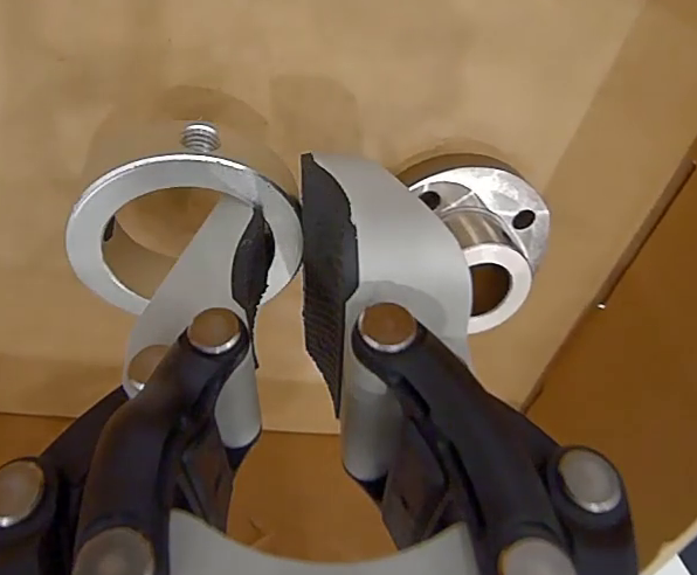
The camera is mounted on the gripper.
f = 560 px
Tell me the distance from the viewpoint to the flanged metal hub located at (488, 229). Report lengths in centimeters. about 14 centimeters
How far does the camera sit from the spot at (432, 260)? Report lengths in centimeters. about 10 centimeters
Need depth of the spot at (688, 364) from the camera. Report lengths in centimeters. about 16 centimeters
